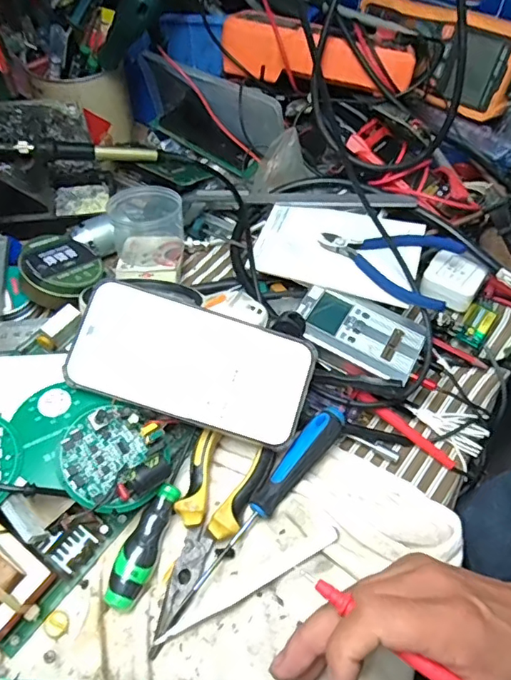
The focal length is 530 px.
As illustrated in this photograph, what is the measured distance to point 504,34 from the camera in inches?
19.44

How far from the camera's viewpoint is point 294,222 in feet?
1.587

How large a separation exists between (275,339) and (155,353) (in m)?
0.084

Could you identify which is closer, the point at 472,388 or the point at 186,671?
the point at 186,671

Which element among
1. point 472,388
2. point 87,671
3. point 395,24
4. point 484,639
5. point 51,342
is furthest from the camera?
point 395,24

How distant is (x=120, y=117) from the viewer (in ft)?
1.790

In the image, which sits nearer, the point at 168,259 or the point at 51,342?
the point at 51,342

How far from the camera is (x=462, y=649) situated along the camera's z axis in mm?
248

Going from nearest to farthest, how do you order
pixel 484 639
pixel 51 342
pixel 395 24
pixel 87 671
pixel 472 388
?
pixel 484 639 → pixel 87 671 → pixel 51 342 → pixel 472 388 → pixel 395 24

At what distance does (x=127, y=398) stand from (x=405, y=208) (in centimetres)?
29.8

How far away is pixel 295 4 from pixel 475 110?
8.72 inches

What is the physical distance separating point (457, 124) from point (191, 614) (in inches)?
20.02

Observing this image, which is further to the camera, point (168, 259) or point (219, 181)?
point (219, 181)

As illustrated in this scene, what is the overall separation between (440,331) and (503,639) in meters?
0.256

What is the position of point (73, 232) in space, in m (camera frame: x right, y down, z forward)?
(-0.167, -0.099, 0.482)

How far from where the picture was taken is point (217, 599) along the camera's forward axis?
12.99 inches

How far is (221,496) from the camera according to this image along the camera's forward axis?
1.209 feet

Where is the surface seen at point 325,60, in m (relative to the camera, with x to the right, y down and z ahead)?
(0.065, -0.260, 0.489)

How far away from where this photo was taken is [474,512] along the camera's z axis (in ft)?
1.333

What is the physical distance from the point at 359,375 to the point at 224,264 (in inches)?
7.38

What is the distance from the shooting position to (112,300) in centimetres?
36.7

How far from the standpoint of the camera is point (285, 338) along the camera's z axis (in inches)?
14.71

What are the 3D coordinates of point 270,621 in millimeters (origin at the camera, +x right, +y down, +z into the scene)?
(9, 174, 323)
